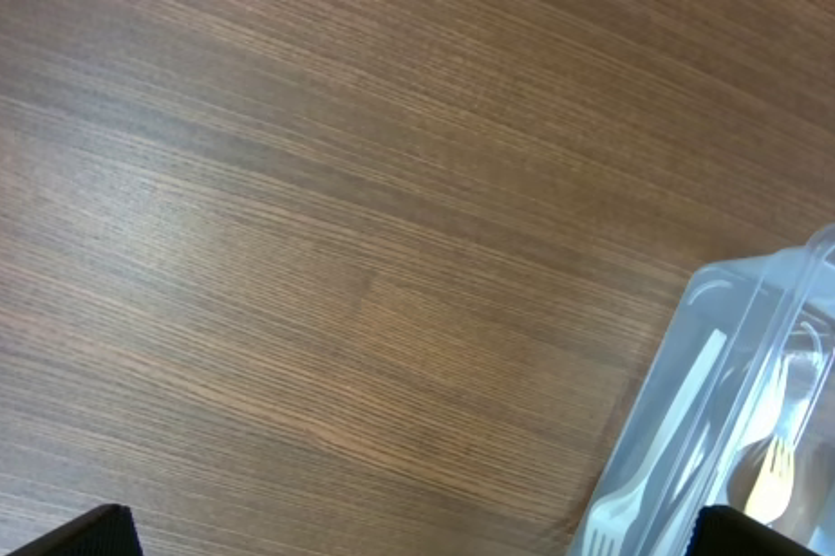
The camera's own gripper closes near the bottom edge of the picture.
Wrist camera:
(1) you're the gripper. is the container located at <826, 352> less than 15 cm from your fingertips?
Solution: no
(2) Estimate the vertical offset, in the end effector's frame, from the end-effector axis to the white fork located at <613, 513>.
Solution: down: 18.0 cm
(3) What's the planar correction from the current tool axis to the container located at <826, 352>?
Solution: right: 25.1 cm; down: 10.0 cm
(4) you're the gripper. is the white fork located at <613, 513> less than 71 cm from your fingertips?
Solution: yes
